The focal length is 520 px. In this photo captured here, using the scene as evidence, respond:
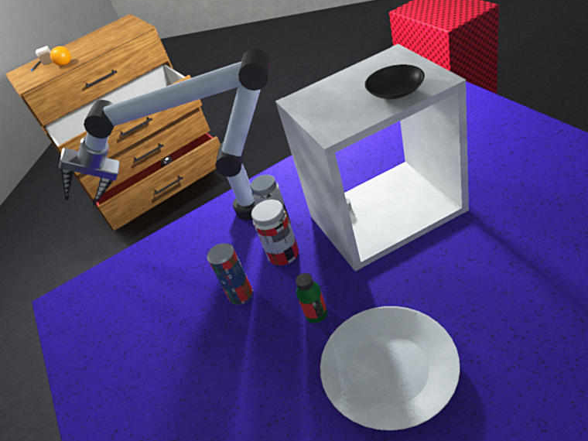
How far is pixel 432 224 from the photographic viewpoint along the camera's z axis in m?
1.05

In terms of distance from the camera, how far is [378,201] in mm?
1135

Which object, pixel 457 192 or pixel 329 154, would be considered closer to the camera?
pixel 329 154

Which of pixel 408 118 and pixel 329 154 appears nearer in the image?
pixel 329 154

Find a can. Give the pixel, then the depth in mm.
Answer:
(230,273), 974 mm

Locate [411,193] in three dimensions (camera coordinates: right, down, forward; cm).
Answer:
(25.6, -5.8, 112.7)

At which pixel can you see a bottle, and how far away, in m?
[310,299], 0.916 m

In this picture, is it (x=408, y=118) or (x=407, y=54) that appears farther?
(x=408, y=118)

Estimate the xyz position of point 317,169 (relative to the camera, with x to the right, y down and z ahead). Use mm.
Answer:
(42, -91, 928)

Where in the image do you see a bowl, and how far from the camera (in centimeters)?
(394, 81), 91.5 centimeters

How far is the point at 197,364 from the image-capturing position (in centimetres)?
96.2

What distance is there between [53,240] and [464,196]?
7.537 feet

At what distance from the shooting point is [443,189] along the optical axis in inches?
43.18

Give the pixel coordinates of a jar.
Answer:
(275, 232)

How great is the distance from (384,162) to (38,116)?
63.72 inches

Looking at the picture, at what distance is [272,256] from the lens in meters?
1.07

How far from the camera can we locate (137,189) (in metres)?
2.31

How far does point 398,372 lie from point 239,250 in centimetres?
46.3

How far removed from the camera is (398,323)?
0.91 m

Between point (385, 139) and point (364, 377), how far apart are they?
0.67 meters

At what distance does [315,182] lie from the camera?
988mm
